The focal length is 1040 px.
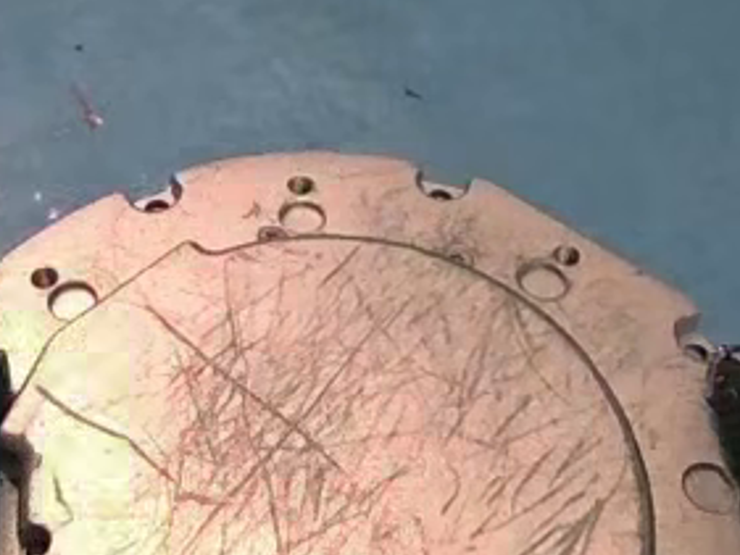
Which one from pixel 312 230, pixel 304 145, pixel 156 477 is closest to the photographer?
pixel 156 477

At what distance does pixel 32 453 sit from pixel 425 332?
0.04 meters

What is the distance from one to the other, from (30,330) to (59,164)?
0.263 feet

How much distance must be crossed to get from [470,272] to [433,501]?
28mm

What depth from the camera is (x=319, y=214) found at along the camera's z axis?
0.378 feet

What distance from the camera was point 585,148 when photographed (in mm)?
192

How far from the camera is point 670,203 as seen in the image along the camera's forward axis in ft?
0.60

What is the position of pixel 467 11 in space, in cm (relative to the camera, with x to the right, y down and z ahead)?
(1.9, -5.4, 21.5)

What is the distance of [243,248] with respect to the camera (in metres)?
0.11

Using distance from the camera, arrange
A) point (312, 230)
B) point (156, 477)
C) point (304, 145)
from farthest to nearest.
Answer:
point (304, 145), point (312, 230), point (156, 477)

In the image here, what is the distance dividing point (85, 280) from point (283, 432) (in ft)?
0.10

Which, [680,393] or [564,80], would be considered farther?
[564,80]

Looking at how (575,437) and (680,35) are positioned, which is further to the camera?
(680,35)

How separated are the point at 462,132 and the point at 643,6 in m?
0.06

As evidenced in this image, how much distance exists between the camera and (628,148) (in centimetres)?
19.2

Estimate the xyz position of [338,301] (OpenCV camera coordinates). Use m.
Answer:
(-0.003, 0.002, 0.105)

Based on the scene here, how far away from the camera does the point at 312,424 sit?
95 millimetres

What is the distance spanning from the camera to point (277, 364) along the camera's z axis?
0.327 ft

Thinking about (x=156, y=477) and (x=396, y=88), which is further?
(x=396, y=88)

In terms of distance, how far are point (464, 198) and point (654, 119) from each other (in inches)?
3.54

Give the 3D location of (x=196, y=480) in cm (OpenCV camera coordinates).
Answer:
(-1.5, 1.8, 9.1)

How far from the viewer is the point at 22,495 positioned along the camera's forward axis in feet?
0.30

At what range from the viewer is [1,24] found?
19.8 centimetres
